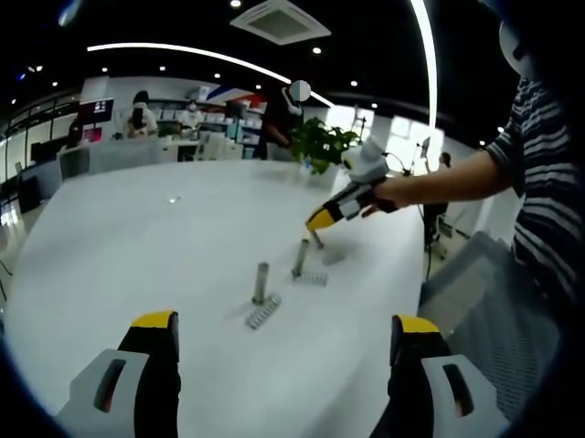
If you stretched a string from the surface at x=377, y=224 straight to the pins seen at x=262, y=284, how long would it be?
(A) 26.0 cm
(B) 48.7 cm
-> (B)
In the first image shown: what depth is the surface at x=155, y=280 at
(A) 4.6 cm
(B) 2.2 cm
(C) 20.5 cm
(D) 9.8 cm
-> (C)
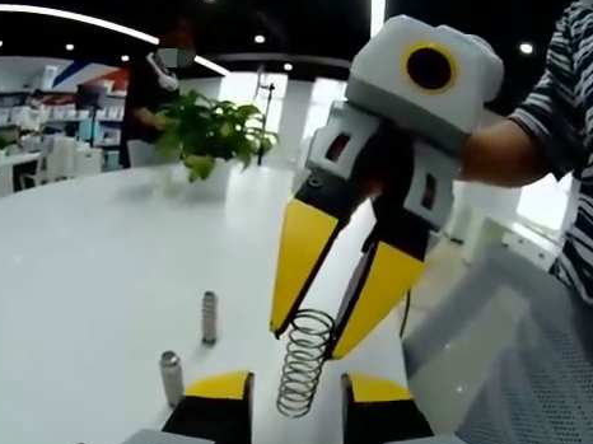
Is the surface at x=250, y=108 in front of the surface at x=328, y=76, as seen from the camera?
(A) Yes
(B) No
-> (A)
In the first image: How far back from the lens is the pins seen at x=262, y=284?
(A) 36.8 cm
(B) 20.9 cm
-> (B)
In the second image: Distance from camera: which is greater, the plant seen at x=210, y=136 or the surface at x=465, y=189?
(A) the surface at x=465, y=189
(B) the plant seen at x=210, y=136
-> (A)
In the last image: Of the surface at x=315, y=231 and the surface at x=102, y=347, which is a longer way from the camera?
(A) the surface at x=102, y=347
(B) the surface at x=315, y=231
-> (A)
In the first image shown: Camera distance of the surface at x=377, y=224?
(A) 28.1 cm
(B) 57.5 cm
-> (B)
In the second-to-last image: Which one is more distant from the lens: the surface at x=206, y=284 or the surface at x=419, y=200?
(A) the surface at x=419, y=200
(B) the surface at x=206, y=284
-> (A)
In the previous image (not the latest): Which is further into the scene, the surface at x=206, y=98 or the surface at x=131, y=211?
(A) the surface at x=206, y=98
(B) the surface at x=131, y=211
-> (A)
